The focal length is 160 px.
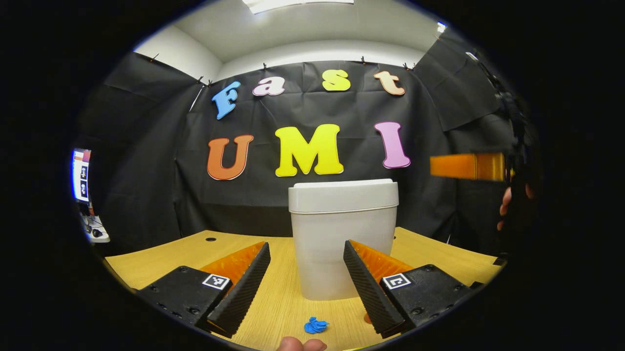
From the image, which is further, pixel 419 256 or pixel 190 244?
pixel 190 244

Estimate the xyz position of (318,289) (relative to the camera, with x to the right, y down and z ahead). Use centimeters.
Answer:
(1.4, 23.9, 22.5)

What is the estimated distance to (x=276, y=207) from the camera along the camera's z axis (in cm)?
77.3

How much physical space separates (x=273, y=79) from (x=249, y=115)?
380mm

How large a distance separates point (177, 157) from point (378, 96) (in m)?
1.379

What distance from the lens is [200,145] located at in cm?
82.0

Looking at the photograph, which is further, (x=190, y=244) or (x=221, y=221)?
(x=221, y=221)

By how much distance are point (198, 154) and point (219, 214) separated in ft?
1.501

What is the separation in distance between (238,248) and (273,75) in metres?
1.277

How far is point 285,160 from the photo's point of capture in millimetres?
823

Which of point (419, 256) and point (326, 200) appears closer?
point (326, 200)

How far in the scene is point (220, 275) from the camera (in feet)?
0.232

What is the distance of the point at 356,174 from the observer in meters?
0.799

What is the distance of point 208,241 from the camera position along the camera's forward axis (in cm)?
57.3

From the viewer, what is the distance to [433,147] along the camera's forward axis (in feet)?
2.259

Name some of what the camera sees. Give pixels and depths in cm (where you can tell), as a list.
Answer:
- light wooden desktop (161,258)
- closed flat lid (343,197): 22.6 cm
- orange-red pop can (366,318)

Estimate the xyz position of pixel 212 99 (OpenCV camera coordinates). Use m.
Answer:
(-0.777, -0.712, 0.892)

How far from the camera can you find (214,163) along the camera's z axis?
813 millimetres
